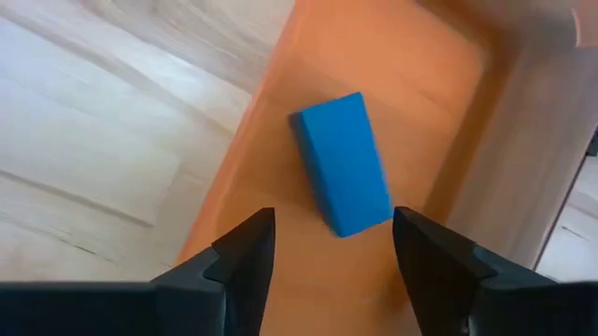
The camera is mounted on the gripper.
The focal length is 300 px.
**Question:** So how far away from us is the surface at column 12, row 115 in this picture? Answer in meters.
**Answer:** 0.128

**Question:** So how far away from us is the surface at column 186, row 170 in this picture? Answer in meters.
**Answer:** 0.147

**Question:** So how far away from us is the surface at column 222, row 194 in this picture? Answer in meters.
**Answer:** 0.153

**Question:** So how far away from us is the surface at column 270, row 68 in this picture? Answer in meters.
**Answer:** 0.152

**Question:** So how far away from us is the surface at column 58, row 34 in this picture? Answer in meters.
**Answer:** 0.129

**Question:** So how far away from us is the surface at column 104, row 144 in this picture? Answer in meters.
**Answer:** 0.138

